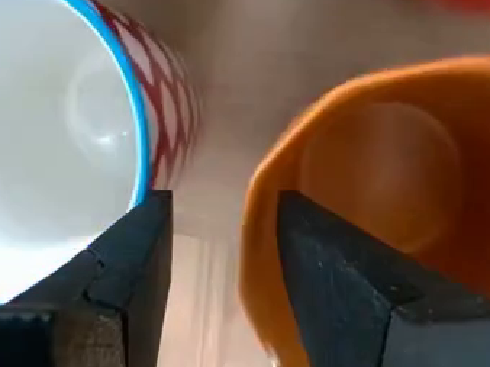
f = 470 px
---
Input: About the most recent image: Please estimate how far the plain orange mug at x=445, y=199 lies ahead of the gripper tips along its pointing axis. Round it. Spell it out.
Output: six centimetres
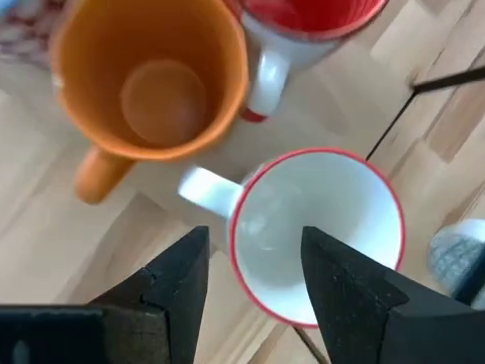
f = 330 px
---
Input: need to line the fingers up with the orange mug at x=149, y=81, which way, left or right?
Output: left
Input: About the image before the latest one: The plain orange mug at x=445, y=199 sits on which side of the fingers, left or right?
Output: right
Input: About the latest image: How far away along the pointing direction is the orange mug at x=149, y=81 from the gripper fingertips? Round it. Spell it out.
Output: fifteen centimetres
